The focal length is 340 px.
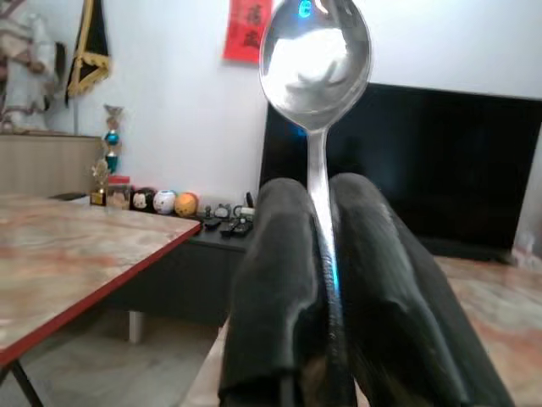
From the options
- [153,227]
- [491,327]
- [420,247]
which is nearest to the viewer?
[420,247]

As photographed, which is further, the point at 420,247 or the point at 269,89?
the point at 269,89

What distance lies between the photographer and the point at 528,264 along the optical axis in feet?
4.39

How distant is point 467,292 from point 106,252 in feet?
2.23

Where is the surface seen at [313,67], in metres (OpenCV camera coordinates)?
(0.015, -0.046, 0.118)

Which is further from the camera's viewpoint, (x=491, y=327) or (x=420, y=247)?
(x=491, y=327)

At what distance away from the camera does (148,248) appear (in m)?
0.70

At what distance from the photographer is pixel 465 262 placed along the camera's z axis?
0.86m

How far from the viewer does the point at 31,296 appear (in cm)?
45.4

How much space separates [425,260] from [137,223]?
896 millimetres

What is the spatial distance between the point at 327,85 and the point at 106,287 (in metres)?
0.51

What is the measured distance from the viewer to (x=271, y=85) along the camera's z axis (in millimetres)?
123

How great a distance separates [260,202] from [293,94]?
4.9 centimetres

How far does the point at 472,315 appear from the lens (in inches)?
20.63

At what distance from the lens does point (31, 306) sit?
1.412 ft

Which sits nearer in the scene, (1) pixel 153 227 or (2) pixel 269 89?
(2) pixel 269 89

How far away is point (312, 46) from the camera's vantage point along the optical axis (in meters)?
0.12

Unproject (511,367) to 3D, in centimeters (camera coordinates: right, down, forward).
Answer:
(28.5, 19.7, 39.9)

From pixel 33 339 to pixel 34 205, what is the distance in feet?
2.30

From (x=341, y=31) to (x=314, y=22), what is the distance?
11 millimetres

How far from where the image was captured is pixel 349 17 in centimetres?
11.5

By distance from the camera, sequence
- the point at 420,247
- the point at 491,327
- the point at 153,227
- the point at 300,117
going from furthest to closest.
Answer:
1. the point at 153,227
2. the point at 491,327
3. the point at 300,117
4. the point at 420,247

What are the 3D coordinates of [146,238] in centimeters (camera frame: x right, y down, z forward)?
(-27.4, 8.8, 76.7)
